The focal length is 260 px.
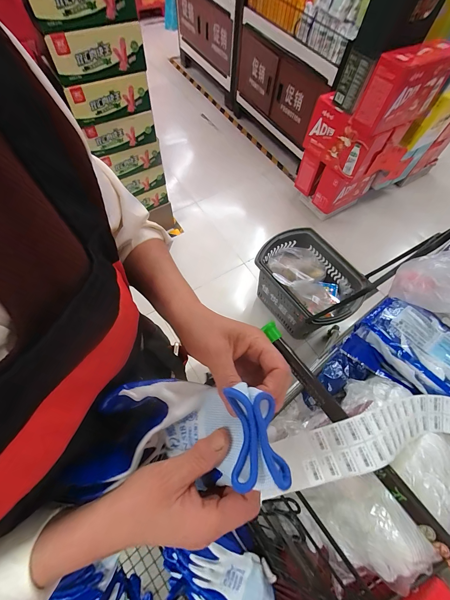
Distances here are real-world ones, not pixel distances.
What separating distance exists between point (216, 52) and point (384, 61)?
154.3 centimetres

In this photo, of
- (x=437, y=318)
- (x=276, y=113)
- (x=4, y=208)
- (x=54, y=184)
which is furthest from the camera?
(x=276, y=113)

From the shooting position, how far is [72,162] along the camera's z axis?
0.665ft

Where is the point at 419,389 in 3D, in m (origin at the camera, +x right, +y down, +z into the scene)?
(0.369, 0.171, 0.492)

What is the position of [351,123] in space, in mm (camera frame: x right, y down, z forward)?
(622, -869, 1276)

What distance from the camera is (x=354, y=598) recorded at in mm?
403

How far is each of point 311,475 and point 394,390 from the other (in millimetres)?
247

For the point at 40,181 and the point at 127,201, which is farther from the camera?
the point at 127,201

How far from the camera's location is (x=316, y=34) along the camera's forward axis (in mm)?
1357

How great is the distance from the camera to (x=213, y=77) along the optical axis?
2183 millimetres

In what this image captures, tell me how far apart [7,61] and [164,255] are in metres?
0.211

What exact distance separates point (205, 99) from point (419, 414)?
8.817ft

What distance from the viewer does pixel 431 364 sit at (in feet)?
1.612

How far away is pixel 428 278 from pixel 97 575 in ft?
3.153

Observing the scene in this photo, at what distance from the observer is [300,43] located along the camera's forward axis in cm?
143.0

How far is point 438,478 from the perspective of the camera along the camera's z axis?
0.414 m

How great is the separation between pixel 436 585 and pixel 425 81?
1617mm

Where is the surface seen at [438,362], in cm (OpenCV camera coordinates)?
(40.3, 11.8, 48.9)

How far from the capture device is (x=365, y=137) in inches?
48.53

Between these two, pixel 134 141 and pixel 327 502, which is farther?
pixel 134 141

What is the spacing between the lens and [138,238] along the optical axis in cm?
34.7

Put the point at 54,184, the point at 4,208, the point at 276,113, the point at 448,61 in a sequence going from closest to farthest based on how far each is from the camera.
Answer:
the point at 4,208, the point at 54,184, the point at 448,61, the point at 276,113

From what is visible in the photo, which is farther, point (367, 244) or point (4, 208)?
point (367, 244)
